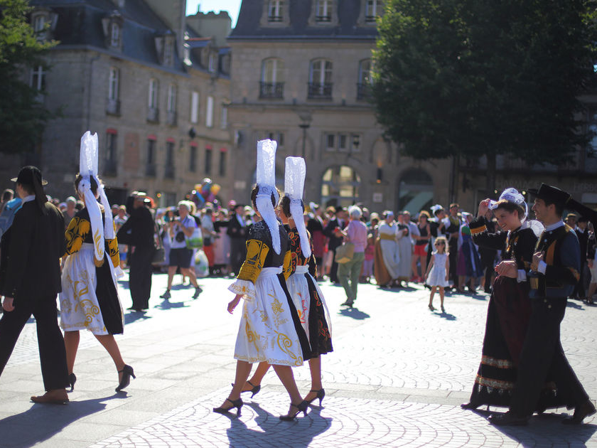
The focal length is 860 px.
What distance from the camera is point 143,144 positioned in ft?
166

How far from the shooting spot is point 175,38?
5265 cm

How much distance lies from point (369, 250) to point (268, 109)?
22.3m

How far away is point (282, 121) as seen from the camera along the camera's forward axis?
44.7 metres

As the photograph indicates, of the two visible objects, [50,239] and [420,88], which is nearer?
[50,239]

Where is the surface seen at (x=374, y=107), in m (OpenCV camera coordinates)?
(3.68, -5.69, 41.90)

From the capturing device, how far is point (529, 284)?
7.12m

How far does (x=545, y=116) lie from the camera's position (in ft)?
106

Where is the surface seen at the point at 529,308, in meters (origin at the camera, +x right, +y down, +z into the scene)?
(1.89, 0.69, 7.05)

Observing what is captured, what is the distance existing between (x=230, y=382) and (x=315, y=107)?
36.7 m

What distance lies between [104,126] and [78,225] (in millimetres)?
40665

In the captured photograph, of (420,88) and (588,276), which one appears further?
(420,88)

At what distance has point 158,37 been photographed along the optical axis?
51546mm

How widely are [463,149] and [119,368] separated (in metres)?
27.7

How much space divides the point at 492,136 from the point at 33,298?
92.0 ft

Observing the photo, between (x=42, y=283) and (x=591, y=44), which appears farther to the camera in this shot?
(x=591, y=44)

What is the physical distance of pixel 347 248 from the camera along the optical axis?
1637 centimetres

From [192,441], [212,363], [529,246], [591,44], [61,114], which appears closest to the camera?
[192,441]

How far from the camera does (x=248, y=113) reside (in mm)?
45218

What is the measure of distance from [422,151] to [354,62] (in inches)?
417

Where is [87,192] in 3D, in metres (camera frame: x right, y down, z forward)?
(-1.91, -0.29, 7.74)

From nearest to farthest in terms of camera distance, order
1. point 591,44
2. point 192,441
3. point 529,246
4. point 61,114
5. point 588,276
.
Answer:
point 192,441 < point 529,246 < point 588,276 < point 591,44 < point 61,114

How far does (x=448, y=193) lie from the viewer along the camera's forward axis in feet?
138
